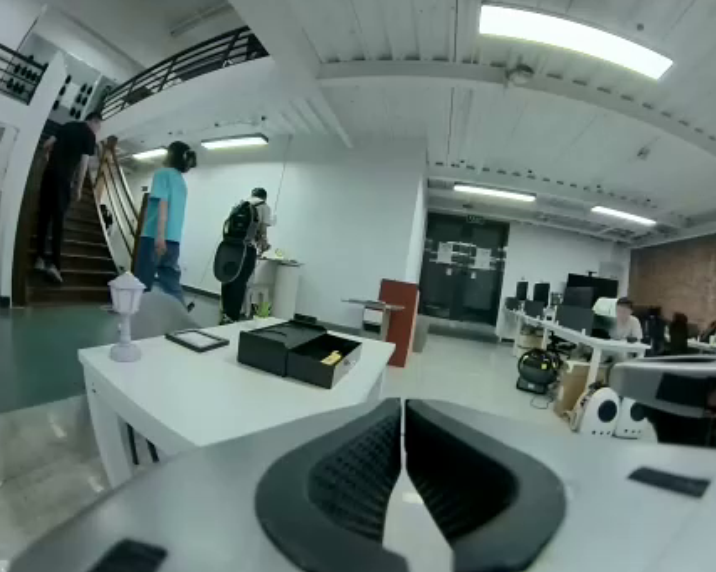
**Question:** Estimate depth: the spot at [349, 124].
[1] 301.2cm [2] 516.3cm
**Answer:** 1

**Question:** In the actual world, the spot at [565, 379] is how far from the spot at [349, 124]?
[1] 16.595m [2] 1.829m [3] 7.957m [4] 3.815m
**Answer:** 4

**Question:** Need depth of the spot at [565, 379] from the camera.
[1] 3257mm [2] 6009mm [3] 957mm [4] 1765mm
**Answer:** 4

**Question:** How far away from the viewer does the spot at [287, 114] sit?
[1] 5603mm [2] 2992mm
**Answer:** 2

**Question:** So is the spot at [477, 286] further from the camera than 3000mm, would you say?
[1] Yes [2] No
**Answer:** 1

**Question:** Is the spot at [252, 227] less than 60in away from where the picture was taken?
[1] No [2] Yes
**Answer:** 1

